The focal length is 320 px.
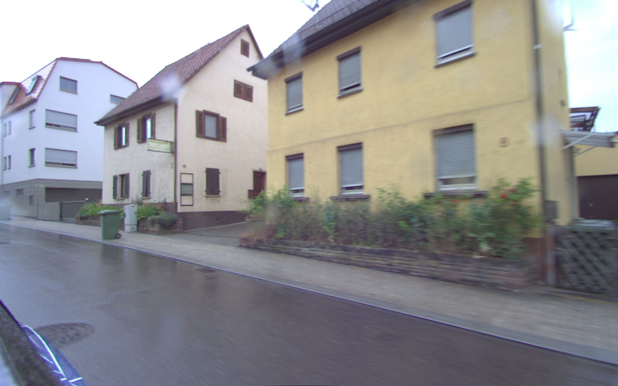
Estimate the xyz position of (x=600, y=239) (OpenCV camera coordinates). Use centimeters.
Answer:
(452, 71, 490)

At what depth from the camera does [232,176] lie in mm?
16319

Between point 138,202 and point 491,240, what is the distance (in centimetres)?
1507

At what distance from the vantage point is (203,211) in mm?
14873

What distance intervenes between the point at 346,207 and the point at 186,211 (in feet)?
28.5

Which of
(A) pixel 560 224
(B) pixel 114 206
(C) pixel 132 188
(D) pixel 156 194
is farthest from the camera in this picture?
(B) pixel 114 206

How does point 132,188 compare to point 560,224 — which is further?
point 132,188

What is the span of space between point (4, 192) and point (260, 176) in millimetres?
25243

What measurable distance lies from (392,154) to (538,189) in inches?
122

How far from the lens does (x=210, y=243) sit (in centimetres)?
1074

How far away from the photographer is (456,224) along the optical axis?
5.82 metres

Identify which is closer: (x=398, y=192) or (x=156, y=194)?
(x=398, y=192)

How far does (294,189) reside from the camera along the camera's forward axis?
9797mm

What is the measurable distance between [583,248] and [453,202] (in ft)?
6.66

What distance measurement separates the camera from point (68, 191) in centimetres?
2651

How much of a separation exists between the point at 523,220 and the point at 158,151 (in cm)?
1322

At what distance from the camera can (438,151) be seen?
6.79 meters

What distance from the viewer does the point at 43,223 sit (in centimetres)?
2168

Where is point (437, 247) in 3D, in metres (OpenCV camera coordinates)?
(2.69, 1.09, 6.47)

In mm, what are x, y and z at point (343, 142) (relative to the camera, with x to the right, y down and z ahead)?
(1031, -1246, 8344)

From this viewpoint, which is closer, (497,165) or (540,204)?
(540,204)

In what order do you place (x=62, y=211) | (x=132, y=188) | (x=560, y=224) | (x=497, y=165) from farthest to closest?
(x=62, y=211) > (x=132, y=188) > (x=497, y=165) > (x=560, y=224)

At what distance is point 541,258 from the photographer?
5.02 m
